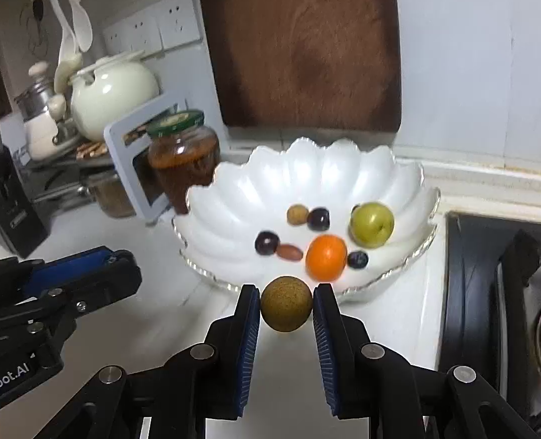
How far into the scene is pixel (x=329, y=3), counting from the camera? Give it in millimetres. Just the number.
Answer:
292
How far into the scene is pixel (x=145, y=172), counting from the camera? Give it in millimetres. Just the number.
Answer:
427
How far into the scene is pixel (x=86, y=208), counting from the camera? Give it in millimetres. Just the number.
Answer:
566
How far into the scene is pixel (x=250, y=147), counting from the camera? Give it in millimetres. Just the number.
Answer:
517
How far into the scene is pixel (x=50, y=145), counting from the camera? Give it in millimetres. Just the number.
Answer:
460
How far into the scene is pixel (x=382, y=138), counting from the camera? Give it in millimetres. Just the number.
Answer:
400
